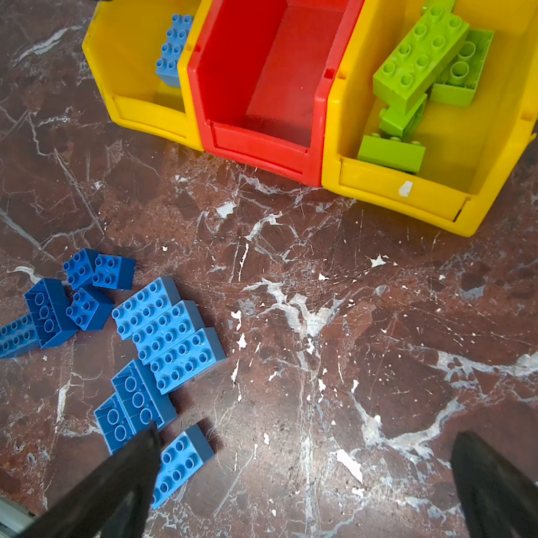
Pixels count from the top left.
Would choosing the light blue lego at pixel <158, 296> be an error if the request was for whichever of the light blue lego at pixel <158, 296> and the lime green brick at pixel <397, 124> is further left in the image?
no
Someone behind the camera is looking at the light blue lego at pixel <158, 296>. Which way should they turn their head to see the lime green brick at pixel <397, 124>, right or left?
right
